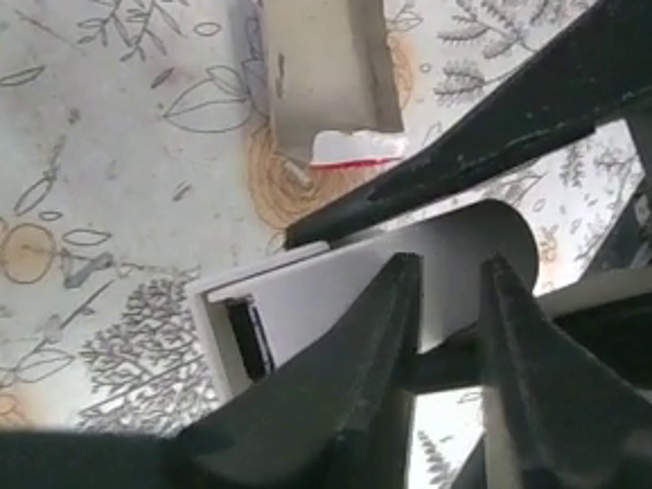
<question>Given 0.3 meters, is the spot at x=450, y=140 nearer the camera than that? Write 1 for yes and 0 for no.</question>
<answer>1</answer>
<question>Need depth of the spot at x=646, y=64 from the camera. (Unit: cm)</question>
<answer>Roughly 12.2 centimeters.</answer>
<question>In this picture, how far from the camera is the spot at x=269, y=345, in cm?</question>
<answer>Roughly 15.1 centimeters.</answer>
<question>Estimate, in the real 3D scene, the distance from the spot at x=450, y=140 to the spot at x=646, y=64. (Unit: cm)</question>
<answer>Roughly 3.8 centimeters.</answer>
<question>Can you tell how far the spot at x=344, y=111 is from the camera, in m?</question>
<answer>Roughly 0.254 meters.</answer>
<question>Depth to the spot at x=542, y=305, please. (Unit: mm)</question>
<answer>Roughly 156 millimeters.</answer>
